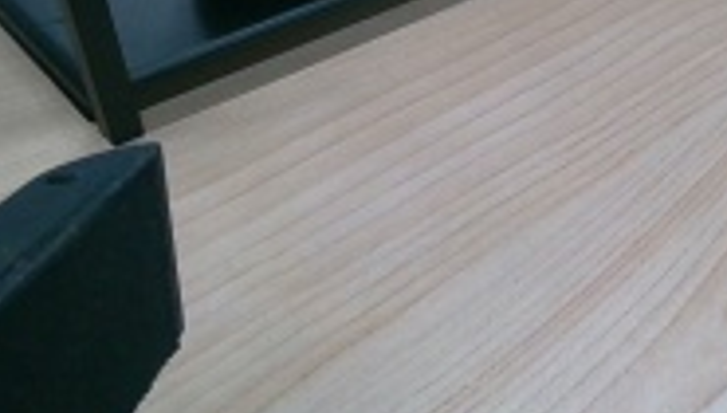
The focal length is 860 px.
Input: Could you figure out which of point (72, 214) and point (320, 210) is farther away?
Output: That would be point (320, 210).
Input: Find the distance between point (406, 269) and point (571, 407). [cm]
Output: approx 5.6 centimeters
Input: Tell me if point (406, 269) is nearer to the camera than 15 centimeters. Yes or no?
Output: No
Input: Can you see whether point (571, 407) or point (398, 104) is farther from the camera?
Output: The farther one is point (398, 104).
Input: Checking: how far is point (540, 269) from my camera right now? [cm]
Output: Roughly 21.7 centimeters from the viewpoint.
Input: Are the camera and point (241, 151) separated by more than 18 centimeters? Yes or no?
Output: Yes
